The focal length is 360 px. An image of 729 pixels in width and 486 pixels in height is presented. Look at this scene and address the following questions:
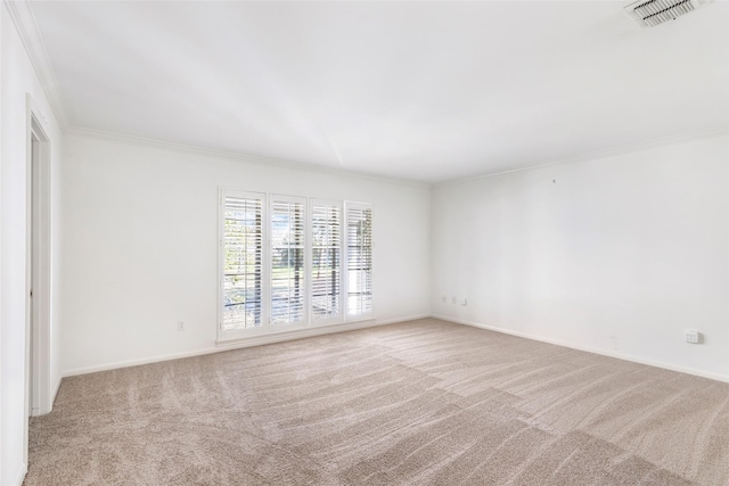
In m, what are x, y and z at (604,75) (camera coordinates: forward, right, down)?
(2.59, 1.71, -1.19)

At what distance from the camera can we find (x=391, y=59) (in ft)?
7.72

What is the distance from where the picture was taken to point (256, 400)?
10.5 ft

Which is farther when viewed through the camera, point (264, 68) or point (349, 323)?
point (349, 323)

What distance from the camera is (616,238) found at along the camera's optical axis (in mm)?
4473

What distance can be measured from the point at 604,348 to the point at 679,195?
6.59 feet

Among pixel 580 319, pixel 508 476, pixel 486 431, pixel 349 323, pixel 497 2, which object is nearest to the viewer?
pixel 497 2

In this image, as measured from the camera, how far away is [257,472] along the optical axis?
217cm

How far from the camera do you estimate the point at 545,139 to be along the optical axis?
4.05m

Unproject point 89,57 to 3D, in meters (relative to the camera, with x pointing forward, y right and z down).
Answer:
(2.38, -1.80, -1.22)

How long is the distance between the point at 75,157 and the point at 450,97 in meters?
3.85

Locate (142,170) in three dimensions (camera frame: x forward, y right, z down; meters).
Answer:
(4.17, -2.54, -0.84)

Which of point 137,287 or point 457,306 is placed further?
point 457,306

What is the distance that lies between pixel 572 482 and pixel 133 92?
13.4 ft

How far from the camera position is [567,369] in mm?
4023

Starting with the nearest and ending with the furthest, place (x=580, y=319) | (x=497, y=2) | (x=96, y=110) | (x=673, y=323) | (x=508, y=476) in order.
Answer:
(x=497, y=2) → (x=508, y=476) → (x=96, y=110) → (x=673, y=323) → (x=580, y=319)

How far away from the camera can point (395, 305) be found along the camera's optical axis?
21.2 feet

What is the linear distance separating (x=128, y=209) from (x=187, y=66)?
7.57 feet

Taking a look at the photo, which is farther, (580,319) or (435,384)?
(580,319)

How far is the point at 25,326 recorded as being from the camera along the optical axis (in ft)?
7.17

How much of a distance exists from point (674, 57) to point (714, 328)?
3.03 meters

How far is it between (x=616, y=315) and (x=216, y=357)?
16.1 feet

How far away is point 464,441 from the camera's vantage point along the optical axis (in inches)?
99.9
